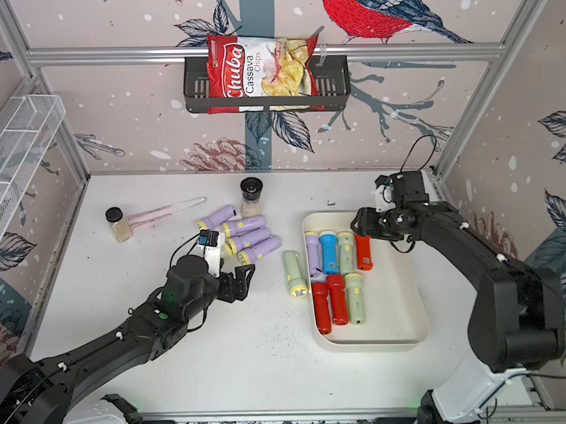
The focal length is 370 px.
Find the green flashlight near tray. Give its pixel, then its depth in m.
(296, 272), 0.965 m
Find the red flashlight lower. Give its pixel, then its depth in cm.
(336, 282), 94.4 cm
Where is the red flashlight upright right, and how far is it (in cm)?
(320, 291), 91.8 cm
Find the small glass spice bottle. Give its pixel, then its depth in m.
(114, 215), 0.985 m
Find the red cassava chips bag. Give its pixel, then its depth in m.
(237, 66), 0.886 m
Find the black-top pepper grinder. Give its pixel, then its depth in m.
(251, 187), 1.038 m
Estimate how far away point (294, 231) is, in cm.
108.4
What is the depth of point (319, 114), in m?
1.133
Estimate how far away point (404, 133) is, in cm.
117.7
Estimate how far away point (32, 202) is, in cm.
100.1
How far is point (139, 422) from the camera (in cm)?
68.2
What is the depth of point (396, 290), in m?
0.959
